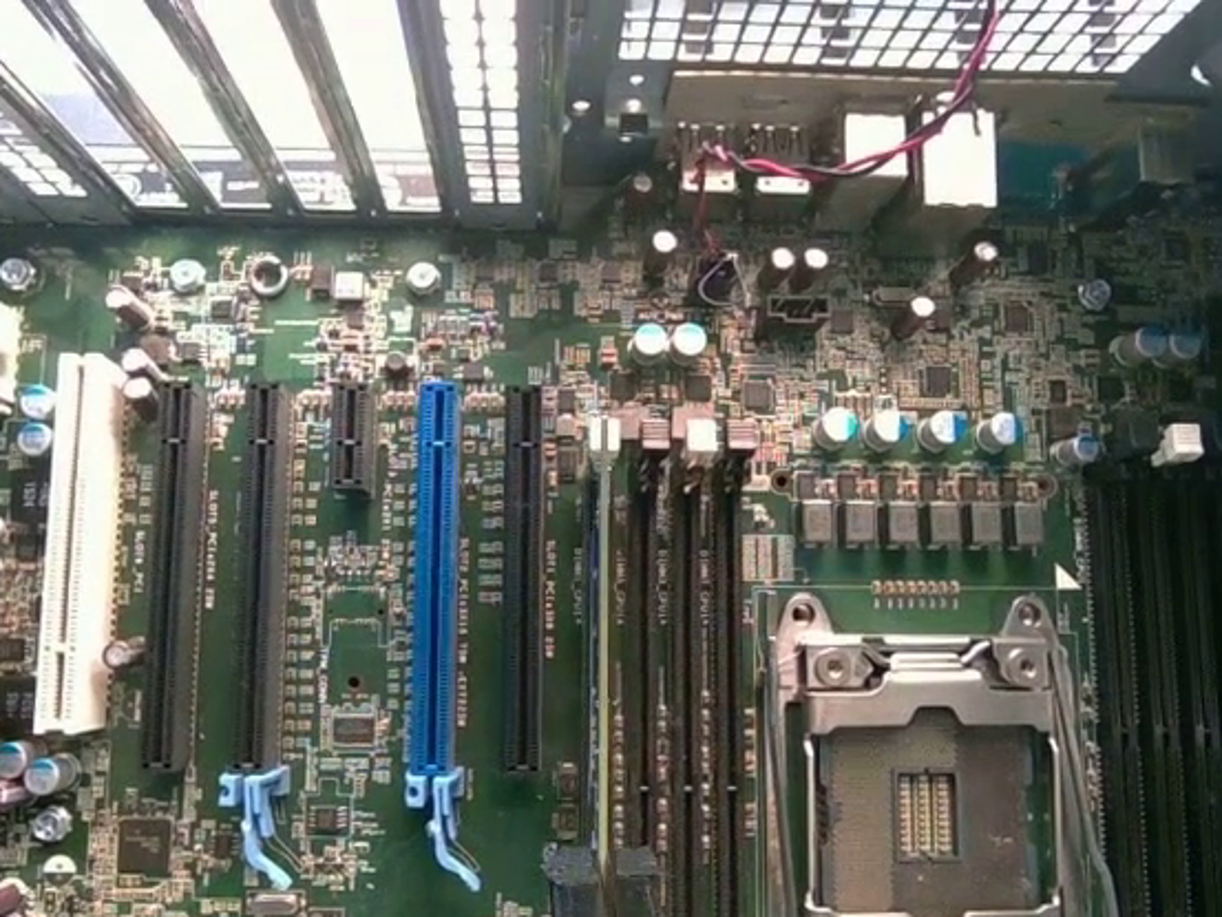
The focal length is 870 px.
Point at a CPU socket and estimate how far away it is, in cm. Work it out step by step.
Position in the image: (929, 807)
Opposite edges: (763, 803), (1088, 809)
Apparent size = √((1088 - 763)² + (809 - 803)²) = 325 px
Actual size ≈ 7.8 cm
Depth = focal length · actual size / apparent size = 870 · 7.8 / 325 = 20.9 cm
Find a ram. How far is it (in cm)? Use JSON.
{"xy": [602, 663], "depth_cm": 20.4}
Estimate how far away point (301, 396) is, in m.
0.214
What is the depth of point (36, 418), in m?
0.204
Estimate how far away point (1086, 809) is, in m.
0.206
